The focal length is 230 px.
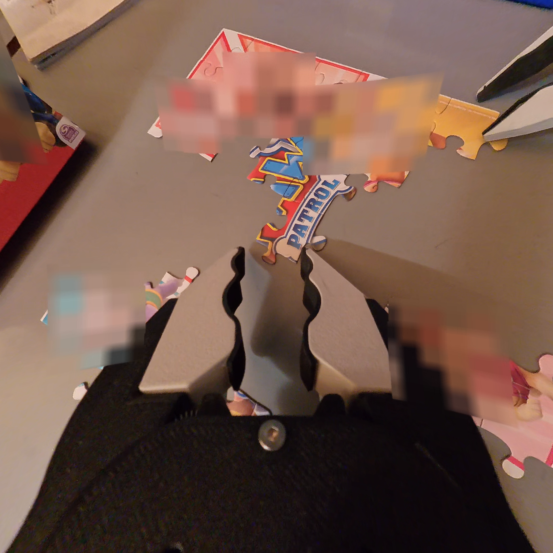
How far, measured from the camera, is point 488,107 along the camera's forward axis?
0.16 metres

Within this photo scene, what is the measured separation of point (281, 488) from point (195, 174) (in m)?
0.19

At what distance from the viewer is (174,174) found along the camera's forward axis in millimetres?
181

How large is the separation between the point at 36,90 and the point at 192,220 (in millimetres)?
225

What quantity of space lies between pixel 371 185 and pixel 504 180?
0.259 ft

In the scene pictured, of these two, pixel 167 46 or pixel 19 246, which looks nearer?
pixel 19 246

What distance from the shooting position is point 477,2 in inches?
6.87

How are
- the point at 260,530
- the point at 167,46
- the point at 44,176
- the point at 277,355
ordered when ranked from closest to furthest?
the point at 260,530 < the point at 277,355 < the point at 44,176 < the point at 167,46

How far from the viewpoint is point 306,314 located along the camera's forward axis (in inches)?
5.74

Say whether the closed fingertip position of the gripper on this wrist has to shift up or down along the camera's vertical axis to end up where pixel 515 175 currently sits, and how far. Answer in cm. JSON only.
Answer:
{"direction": "up", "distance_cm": 4.8}

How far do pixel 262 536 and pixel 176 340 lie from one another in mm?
54

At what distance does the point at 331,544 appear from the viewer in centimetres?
3.7

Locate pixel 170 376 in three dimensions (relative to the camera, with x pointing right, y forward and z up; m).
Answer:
(-0.030, 0.066, -0.028)

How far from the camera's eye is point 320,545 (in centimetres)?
3.7

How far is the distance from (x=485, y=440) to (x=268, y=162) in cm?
21.0

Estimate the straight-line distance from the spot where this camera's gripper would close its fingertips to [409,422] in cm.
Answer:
11.3

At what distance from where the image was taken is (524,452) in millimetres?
116

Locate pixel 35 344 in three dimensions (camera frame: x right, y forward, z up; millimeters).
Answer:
(-174, 167, -49)

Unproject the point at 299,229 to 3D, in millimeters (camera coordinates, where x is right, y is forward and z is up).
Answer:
(15, 158, 32)

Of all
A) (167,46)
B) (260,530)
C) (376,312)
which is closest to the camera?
(260,530)

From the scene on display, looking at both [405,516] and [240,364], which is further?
[240,364]

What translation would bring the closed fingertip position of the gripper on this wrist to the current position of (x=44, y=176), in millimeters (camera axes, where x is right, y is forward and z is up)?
(-173, 21, 61)

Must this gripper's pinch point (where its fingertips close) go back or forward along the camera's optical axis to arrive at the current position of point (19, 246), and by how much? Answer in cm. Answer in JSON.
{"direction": "forward", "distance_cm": 3.5}

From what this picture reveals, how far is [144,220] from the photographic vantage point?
0.579 feet

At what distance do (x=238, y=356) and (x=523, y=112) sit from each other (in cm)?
19.7

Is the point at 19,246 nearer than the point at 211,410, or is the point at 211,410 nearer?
the point at 211,410

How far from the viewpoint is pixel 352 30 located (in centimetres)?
18.6
